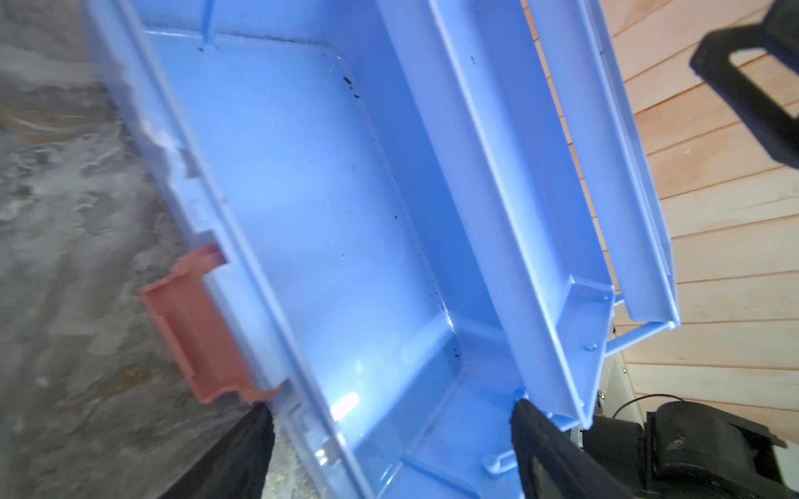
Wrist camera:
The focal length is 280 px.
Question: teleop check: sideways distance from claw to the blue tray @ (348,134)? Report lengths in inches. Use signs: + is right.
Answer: -1.0

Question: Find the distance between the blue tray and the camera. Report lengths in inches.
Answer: 7.1

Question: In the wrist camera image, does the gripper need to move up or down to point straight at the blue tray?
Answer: up

